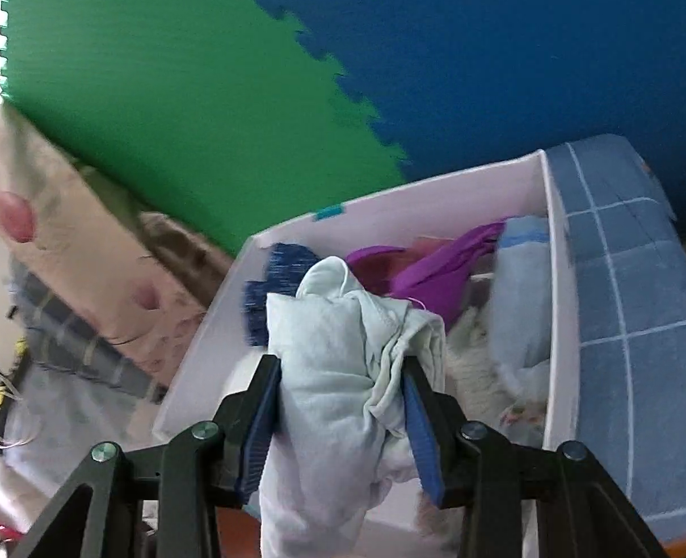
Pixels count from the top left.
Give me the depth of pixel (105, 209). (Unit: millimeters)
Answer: 606 mm
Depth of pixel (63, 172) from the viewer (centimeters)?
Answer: 54 cm
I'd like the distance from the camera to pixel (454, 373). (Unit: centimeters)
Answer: 21 cm
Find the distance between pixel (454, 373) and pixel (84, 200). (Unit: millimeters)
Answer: 758 mm
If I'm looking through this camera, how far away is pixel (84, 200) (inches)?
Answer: 23 in
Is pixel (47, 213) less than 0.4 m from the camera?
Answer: nope
